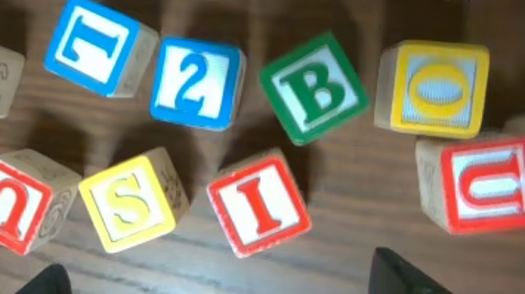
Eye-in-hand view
Let's figure out how wide the green block near (309, 80) is. Measure in centimetres.
Answer: Around 3.0 cm across.
How wide is the blue-framed cube near (201, 67) where the fingers would close on it in centimetres?
Answer: roughly 3.1 cm
Please estimate how far the blue-framed cube near (201, 67) lies from the green block near (309, 80). Measure in centimetres.
Answer: approx 3.9 cm
